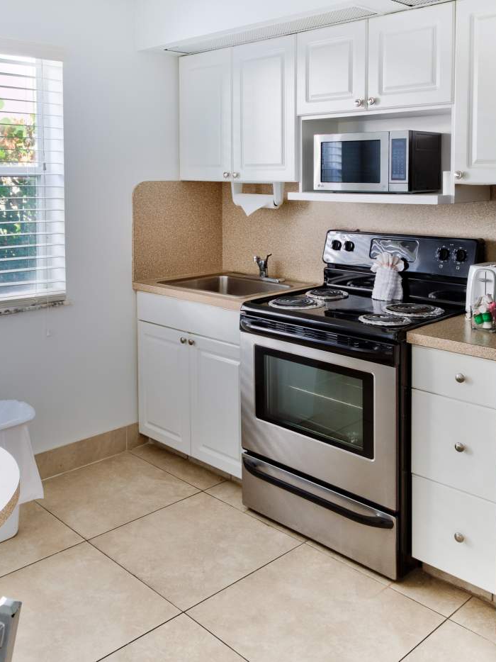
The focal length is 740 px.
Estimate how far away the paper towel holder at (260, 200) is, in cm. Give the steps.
Edges: (231, 199), (284, 199)
True span ≈ 25.8 cm
Span in the image = 284 − 231 = 53 px
Depth = focal length × true span / span in the image = 740 × 25.8 / 53 = 360.2 cm
